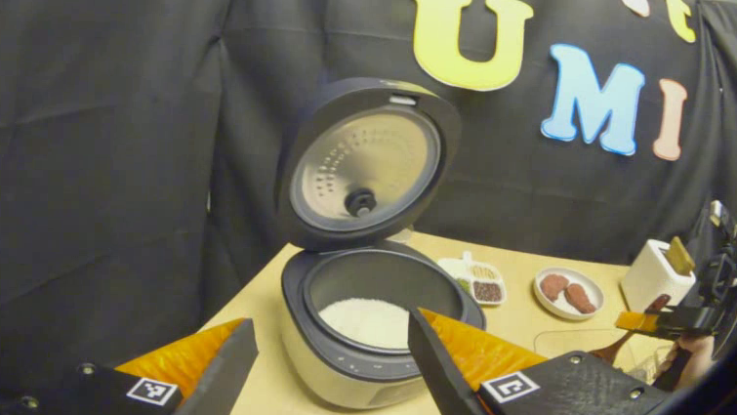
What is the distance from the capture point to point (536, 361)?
0.297 ft

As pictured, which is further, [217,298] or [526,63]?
[217,298]

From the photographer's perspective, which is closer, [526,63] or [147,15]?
[147,15]

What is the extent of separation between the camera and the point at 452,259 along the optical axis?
0.755 m

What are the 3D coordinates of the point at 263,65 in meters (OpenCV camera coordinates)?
(-0.285, -0.439, 0.737)

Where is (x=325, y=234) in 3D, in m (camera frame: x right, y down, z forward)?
(-0.059, 0.044, 0.429)

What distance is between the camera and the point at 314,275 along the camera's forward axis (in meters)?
0.396

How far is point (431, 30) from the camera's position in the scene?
2.225 feet

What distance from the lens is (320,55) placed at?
0.730m

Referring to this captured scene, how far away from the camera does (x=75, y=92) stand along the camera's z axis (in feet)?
1.208

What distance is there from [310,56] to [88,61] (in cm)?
56.8

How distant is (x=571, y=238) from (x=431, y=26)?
0.866 metres

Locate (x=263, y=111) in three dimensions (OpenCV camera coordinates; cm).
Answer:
(-29.6, -30.4, 80.4)

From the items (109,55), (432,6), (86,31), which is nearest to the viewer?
(86,31)

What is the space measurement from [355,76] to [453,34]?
0.298 metres

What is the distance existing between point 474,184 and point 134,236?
3.050 feet

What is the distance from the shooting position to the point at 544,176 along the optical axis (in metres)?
0.819

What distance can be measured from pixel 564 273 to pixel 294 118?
2.615 ft

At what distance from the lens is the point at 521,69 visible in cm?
69.8

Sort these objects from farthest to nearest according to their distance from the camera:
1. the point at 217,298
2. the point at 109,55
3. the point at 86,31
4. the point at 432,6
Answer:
the point at 217,298 → the point at 432,6 → the point at 109,55 → the point at 86,31

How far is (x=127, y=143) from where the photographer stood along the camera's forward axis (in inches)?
21.16

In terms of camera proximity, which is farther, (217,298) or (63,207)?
(217,298)

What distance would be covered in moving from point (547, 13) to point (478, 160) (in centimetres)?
54.6
